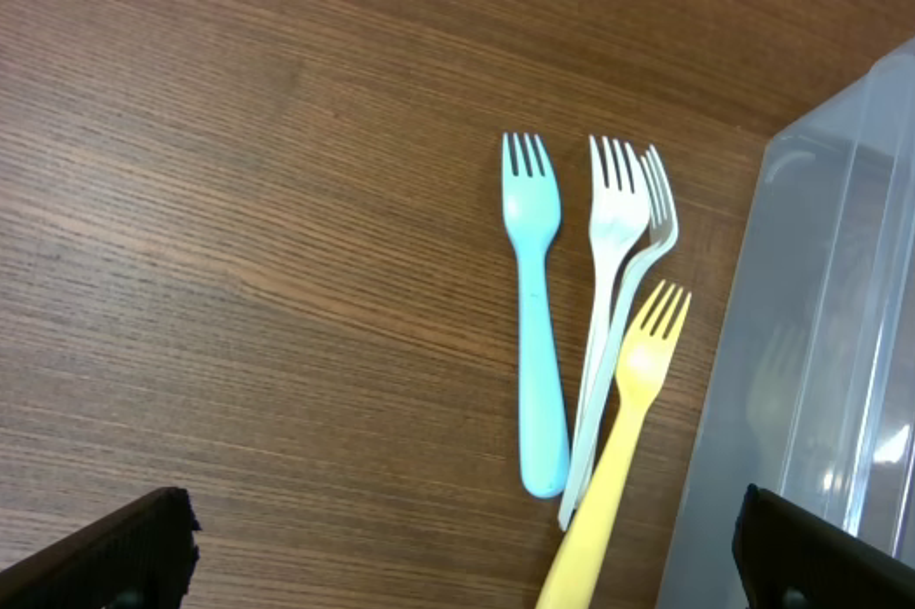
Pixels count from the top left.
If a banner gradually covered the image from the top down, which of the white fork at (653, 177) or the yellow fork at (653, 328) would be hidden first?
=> The white fork.
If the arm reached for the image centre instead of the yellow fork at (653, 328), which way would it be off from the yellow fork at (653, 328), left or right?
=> Left.
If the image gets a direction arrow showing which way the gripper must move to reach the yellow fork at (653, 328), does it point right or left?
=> Right.
